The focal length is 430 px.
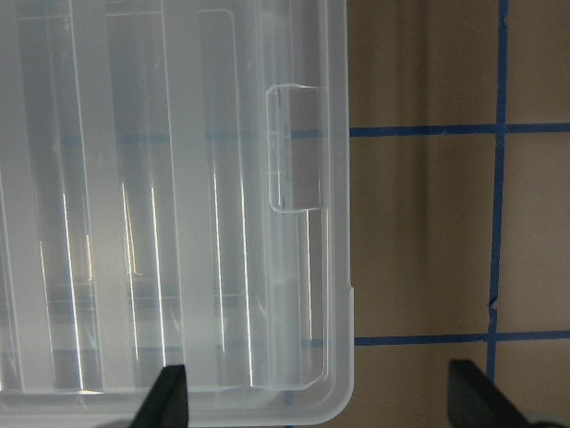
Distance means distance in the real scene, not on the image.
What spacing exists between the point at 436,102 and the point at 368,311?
0.246 metres

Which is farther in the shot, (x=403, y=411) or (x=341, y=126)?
(x=403, y=411)

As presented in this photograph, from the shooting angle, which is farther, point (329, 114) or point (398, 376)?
point (398, 376)

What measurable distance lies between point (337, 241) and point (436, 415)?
332 mm

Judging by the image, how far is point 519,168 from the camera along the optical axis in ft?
1.572

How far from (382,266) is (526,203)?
6.89 inches

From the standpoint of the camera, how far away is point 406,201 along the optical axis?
18.96 inches

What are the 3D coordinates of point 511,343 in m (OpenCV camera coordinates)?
(0.266, 0.152, 0.504)

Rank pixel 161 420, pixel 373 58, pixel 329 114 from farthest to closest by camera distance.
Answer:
pixel 373 58 > pixel 329 114 > pixel 161 420

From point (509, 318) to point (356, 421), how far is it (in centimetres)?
21.8

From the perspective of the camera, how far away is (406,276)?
492 mm

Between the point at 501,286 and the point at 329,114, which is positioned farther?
the point at 501,286

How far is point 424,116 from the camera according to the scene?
1.543ft

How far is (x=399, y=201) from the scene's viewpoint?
481mm

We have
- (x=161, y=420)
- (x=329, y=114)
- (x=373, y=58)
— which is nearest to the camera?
(x=161, y=420)

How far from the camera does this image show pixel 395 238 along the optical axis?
0.487 m

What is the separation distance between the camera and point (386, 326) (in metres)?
0.499

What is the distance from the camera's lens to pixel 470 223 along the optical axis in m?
0.486

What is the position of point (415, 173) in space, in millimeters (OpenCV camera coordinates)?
(144, -45, 478)

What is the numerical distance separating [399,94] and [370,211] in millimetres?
130

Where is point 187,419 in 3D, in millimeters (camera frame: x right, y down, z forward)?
(-33, 70, 146)

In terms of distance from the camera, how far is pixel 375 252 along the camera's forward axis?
48.8 cm

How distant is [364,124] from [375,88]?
4.0 cm
